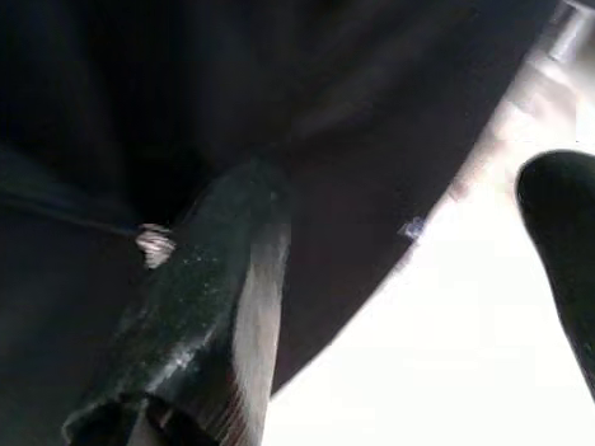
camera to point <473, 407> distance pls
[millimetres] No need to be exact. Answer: 803 mm
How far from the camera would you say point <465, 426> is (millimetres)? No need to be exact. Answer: 791 mm
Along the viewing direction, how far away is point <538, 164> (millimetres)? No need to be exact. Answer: 93 mm
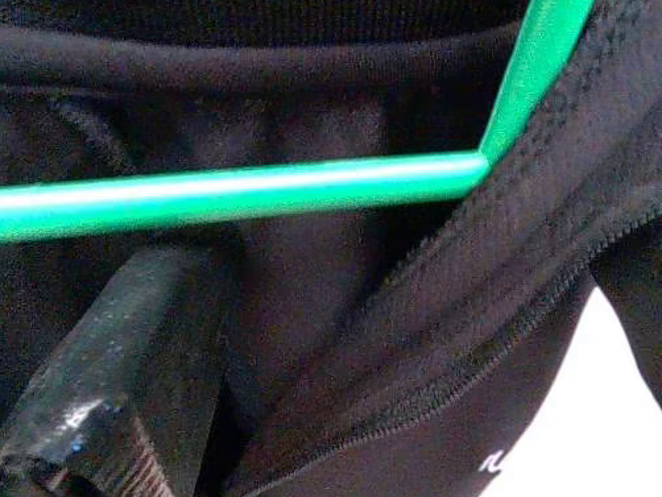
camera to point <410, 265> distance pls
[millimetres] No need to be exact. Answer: 77 mm
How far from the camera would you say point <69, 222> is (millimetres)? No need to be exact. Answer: 67 mm
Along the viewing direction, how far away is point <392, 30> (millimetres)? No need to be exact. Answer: 83 mm
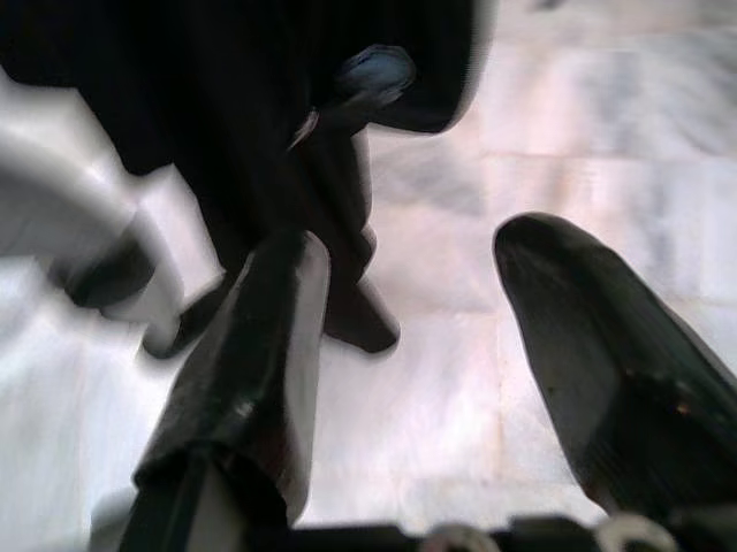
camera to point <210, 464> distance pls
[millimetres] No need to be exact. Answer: 64 mm
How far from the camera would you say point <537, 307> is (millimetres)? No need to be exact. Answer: 85 mm
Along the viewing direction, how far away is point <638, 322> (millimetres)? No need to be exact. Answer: 62 mm
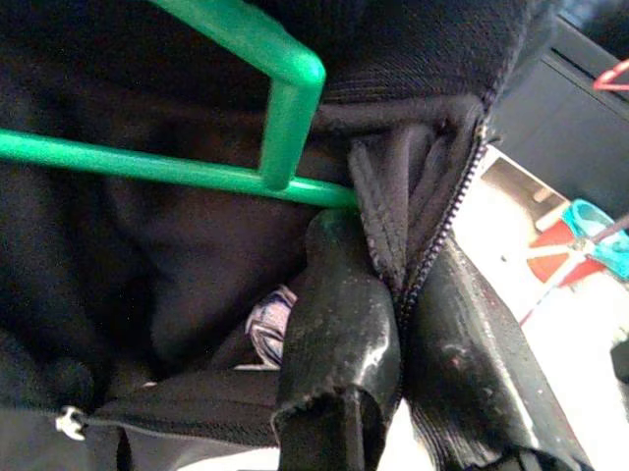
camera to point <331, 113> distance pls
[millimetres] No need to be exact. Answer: 82 mm
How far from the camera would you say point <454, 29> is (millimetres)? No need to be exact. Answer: 75 mm
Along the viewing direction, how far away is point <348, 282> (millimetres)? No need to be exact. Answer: 61 mm
